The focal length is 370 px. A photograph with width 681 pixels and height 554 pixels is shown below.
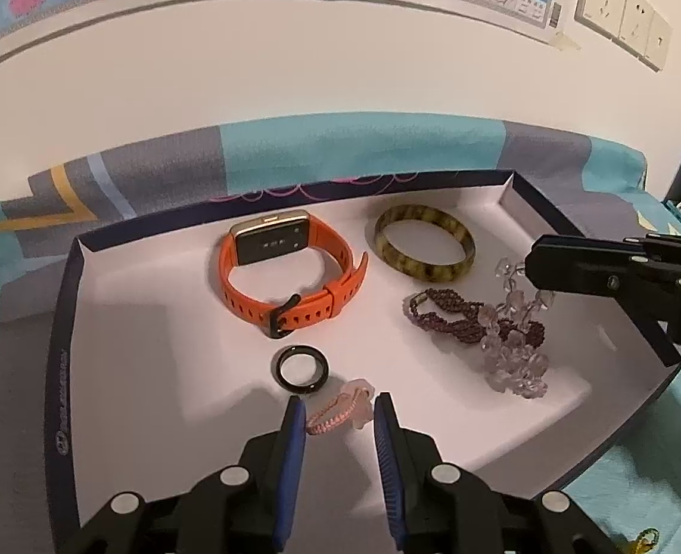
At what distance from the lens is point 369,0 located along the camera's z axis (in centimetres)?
20.6

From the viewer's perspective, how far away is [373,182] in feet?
0.709

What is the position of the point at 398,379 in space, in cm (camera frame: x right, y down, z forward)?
(2.5, 4.4, 15.3)

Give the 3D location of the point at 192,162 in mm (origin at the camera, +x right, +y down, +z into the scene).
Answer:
(-98, -78, 222)

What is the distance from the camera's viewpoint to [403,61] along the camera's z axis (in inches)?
9.76

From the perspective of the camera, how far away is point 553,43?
26.9cm

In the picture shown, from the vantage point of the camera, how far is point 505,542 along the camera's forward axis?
0.190ft

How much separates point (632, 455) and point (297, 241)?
21.8cm

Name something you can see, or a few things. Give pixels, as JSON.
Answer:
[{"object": "mottled brown bangle", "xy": [422, 274]}, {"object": "clear crystal bracelet", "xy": [514, 369]}, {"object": "orange watch", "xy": [230, 285]}, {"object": "pink braided bracelet", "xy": [335, 417]}, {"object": "purple bead bracelet", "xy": [445, 315]}, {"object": "black ring", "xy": [279, 367]}]

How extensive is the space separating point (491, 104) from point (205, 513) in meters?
0.364

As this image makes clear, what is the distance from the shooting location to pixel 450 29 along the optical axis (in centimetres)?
23.8

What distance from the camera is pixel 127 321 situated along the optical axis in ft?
0.516

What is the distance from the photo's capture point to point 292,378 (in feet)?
0.484

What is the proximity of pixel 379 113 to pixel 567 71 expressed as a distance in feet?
0.781

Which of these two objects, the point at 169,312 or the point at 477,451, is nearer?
the point at 477,451

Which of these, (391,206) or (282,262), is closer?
(282,262)

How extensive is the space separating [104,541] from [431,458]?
79 millimetres

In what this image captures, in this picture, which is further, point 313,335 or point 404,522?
point 313,335
